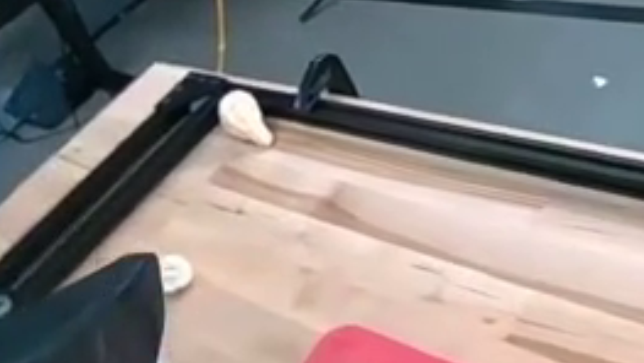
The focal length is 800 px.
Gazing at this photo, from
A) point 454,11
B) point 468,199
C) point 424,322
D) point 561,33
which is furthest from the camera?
point 454,11

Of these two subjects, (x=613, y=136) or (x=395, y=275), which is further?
(x=613, y=136)

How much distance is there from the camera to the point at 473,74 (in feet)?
7.557

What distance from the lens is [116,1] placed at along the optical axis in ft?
11.796

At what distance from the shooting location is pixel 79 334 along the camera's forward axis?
85 millimetres

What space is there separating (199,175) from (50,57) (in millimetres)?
2577

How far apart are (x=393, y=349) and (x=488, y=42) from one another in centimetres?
205.0

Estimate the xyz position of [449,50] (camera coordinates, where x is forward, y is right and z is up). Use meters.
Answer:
(2.451, 0.402, 0.411)

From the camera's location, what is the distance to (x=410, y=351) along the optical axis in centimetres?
45.4

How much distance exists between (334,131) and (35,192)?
0.343 meters

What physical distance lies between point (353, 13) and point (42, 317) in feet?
9.307

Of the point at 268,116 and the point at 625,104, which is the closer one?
the point at 268,116

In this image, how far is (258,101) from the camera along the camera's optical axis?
0.810m

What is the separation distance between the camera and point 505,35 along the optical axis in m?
2.389

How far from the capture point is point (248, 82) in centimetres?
84.2

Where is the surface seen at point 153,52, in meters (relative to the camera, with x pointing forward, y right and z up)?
(3.219, -0.665, 0.516)

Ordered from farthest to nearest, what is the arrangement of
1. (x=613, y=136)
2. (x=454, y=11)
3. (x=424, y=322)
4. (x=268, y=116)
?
1. (x=454, y=11)
2. (x=613, y=136)
3. (x=268, y=116)
4. (x=424, y=322)

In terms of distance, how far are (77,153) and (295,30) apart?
2079 mm

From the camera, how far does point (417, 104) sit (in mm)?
2309

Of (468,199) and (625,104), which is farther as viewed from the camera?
(625,104)

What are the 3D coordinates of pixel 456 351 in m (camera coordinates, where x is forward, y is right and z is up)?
(0.520, 0.089, -0.111)

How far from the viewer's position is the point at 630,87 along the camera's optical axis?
2007 millimetres

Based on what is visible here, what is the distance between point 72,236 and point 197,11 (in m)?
2.697
